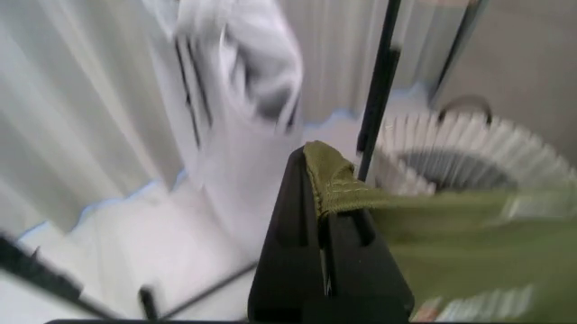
What's the camera's distance to the spot at (x=153, y=284)? A rough figure will do. -> Around 100 cm.
In this image, which is closer: the spot at (x=196, y=283) or the spot at (x=161, y=201)? -> The spot at (x=196, y=283).
How far is the spot at (x=234, y=305) away from the spot at (x=161, y=218)? A rough figure will do. -> Around 47 cm.
Estimate how far from the lens the spot at (x=551, y=43) is. A rough figure will do. -> Around 109 cm.
Relative to the camera, is the spot at (x=161, y=218) nearer than the spot at (x=234, y=305)? -> No.
distance from camera to the spot at (x=174, y=184)? A rough figure will do. -> Around 128 cm.
Give the 3D distance separating the spot at (x=196, y=283) and the spot at (x=551, y=43). A rough figure will do. -> Around 156 cm.
